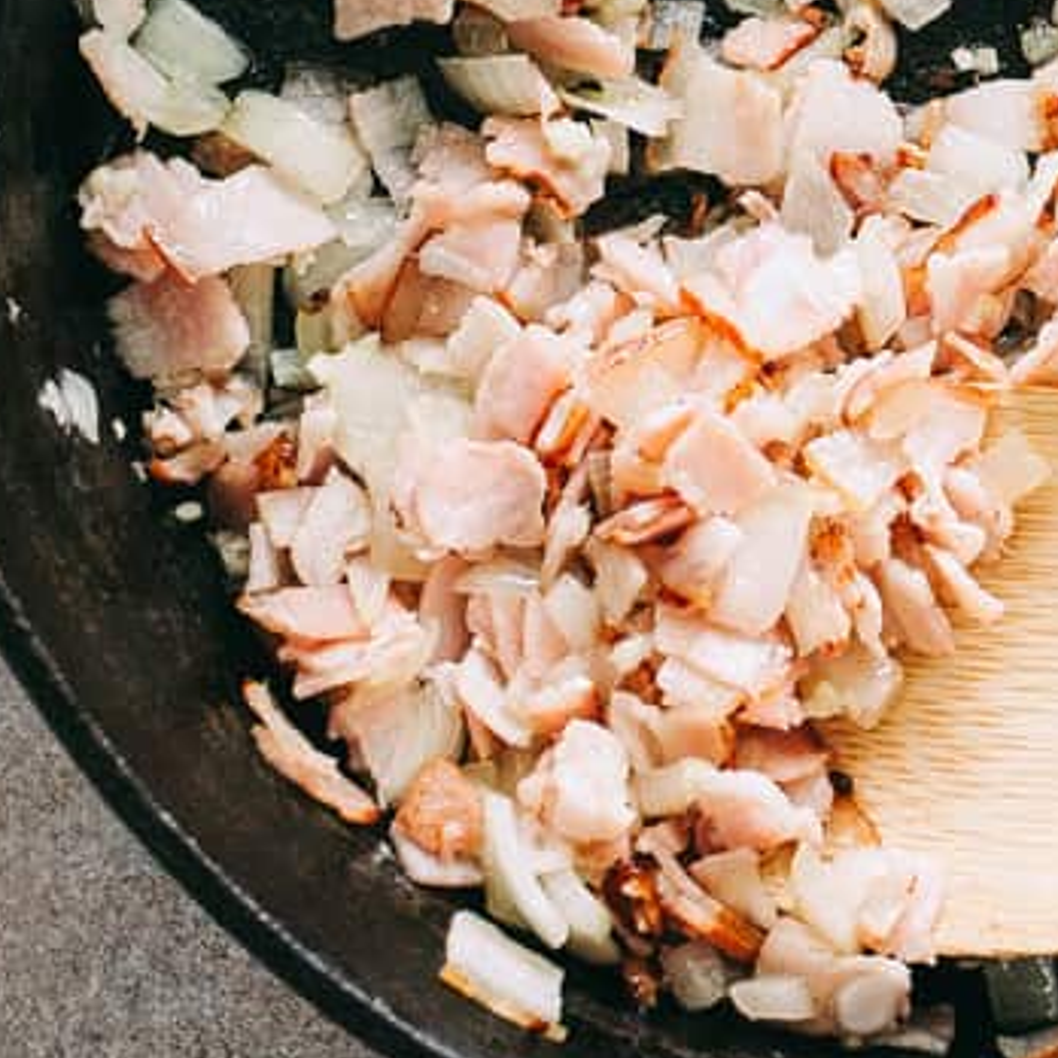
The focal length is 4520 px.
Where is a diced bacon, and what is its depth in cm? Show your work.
Position in the image: (196, 217)
Opposite edges: (83, 211), (332, 229)
Apparent span = sqrt((332 - 83)^2 + (229 - 211)^2) = 250 px
Real span ≈ 3.1 cm
Depth = focal length * real span / apparent span = 4520 * 3.1 / 250 = 56.0 cm
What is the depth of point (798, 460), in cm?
54.0
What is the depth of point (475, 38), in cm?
56.6
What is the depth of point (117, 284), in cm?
56.2
